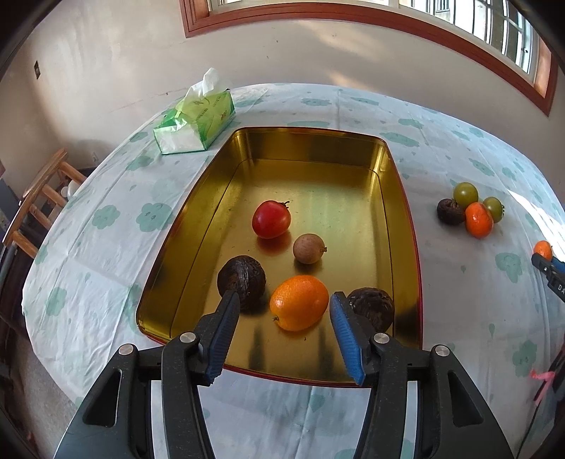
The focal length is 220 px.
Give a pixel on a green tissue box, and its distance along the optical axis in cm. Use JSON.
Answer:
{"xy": [196, 117], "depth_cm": 27.0}

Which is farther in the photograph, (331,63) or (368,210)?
(331,63)

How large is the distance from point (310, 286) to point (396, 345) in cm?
7.4

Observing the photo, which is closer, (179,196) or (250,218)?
(250,218)

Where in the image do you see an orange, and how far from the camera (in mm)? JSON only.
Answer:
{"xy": [299, 302], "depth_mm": 132}

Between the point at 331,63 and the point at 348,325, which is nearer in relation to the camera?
the point at 348,325

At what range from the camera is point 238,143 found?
23.9 cm

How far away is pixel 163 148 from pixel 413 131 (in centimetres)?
45.0

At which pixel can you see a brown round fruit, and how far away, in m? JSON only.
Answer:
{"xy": [309, 249], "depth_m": 0.167}

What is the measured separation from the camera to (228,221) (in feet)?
0.693

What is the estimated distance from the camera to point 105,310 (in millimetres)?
159

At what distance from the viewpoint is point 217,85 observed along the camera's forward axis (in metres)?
0.294

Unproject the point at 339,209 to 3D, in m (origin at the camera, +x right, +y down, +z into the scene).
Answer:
(0.057, -0.030, 0.214)

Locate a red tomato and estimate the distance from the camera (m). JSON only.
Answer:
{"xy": [271, 219], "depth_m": 0.180}

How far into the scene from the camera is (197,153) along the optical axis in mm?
295

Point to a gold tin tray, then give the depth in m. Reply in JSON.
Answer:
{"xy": [226, 184], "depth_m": 0.233}

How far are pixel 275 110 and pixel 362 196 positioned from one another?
270mm

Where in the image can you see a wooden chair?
(54,196)

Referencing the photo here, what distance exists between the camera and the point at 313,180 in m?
0.240

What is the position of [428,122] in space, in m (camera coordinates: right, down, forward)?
(0.327, -0.264, 0.356)

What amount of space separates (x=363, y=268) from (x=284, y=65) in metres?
0.764

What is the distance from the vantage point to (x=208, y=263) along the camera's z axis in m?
0.185

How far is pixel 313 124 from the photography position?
1.067 ft
